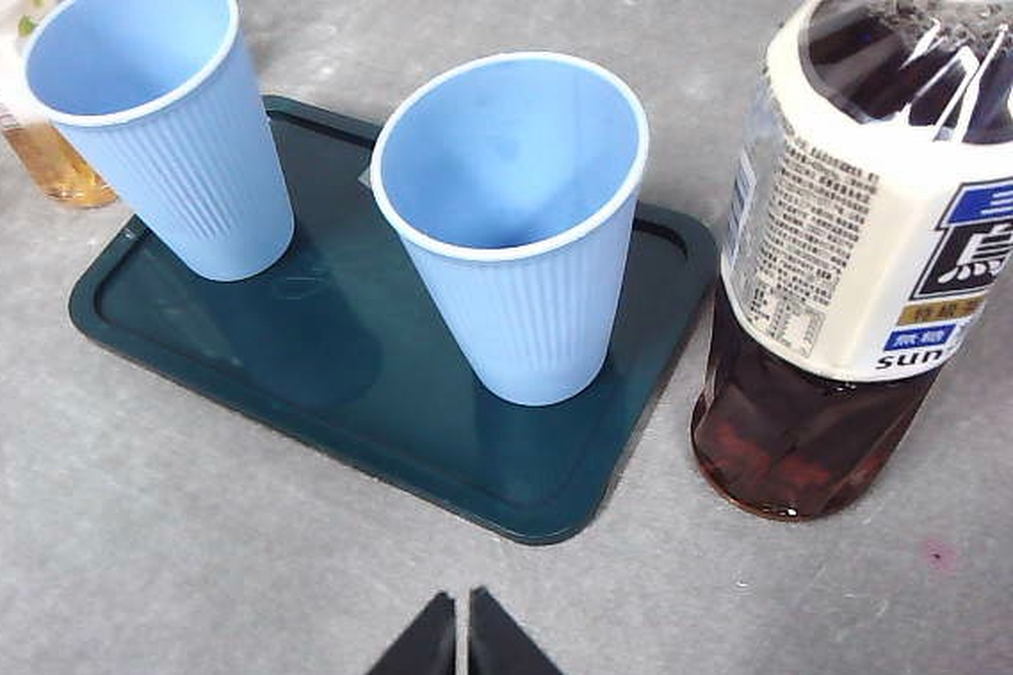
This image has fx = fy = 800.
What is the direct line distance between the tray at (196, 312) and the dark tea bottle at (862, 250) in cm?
28.4

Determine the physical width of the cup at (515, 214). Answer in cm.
7.9

